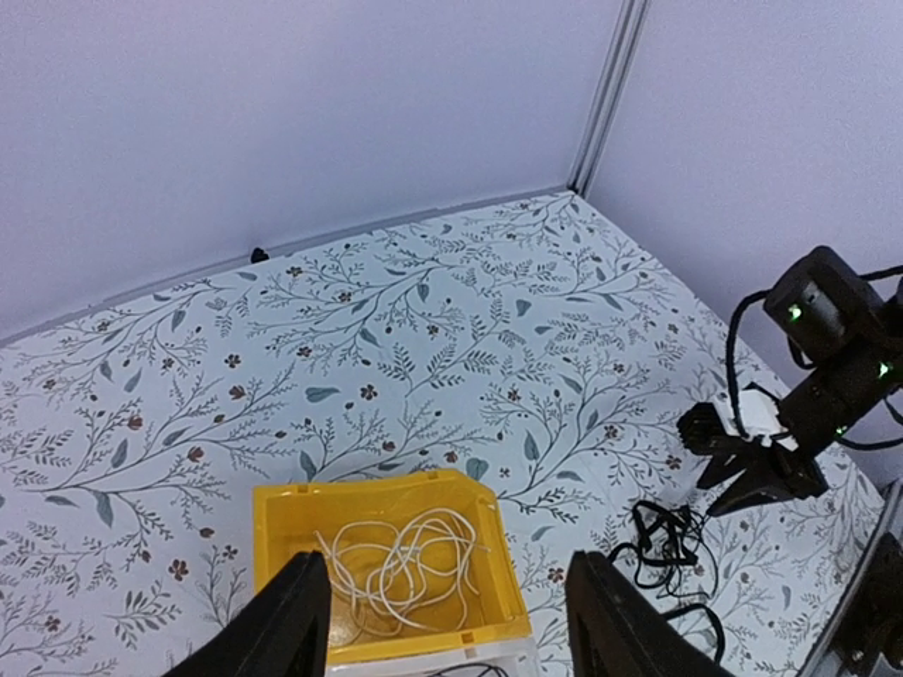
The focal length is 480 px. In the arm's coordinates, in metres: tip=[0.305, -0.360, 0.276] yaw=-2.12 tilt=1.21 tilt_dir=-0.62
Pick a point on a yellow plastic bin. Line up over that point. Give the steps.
Yellow plastic bin: at (289, 511)
Spot straight below the gripper: (388, 653)
Error right in the image ≈ -0.071 m
Error up in the image ≈ 0.090 m
Image right, in the arm's axes = (cos(yaw), sin(yaw)) = (cos(-2.12), sin(-2.12)) = (-0.522, -0.853)
Image up, in the arm's axes = (-sin(yaw), cos(yaw)) = (0.853, -0.522)
Move = error right × image right + error up × image up = -0.071 × (-0.522, -0.853) + 0.090 × (0.853, -0.522) = (0.114, 0.014) m
Goal = tip + move = (0.305, -0.360) + (0.114, 0.014) = (0.419, -0.346) m
Length of the move = √(0.114² + 0.014²) = 0.115 m
Lined up before moving (within 0.02 m)? 0.115 ≥ 0.02, so no
